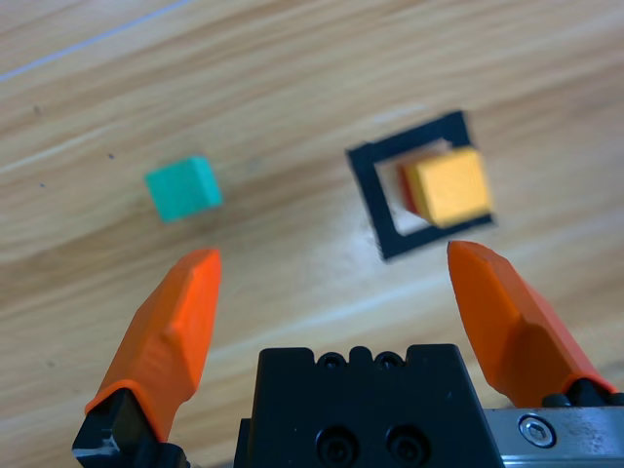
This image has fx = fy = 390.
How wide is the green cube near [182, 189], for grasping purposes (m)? 0.051 m
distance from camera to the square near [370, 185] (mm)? 325 mm
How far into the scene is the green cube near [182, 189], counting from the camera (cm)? 28.7 cm
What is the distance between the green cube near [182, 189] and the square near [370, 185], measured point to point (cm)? 15.2 cm
